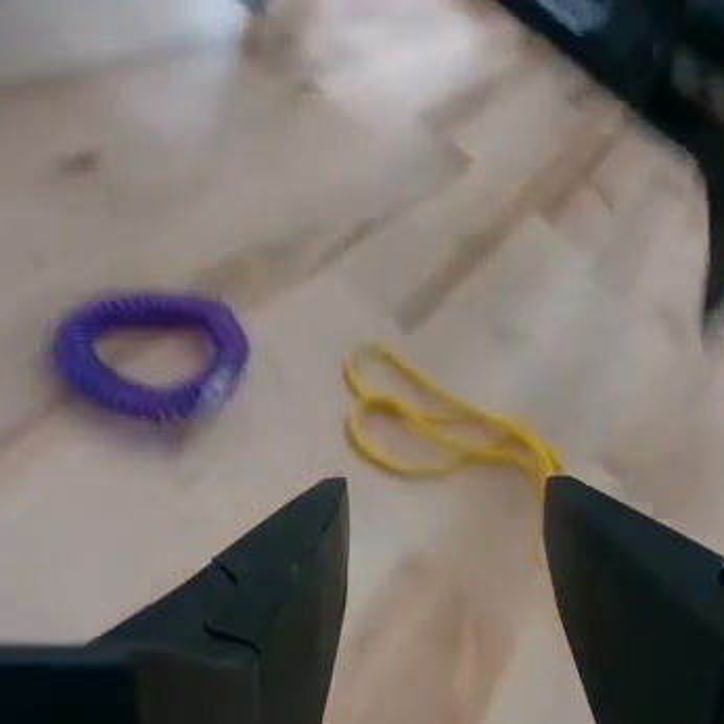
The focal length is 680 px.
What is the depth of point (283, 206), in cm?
27.8
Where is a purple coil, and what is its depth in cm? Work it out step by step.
Location: (178, 400)
Endpoints: (53, 350), (245, 363)
Size in the image = sqrt((245 - 53)^2 + (363 - 350)^2) = 192 px
Real size: about 5.2 cm
Distance = focal length * real size / size in the image = 680 * 5.2 / 192 = 18.4 cm
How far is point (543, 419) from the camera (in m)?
0.270
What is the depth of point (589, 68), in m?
0.588
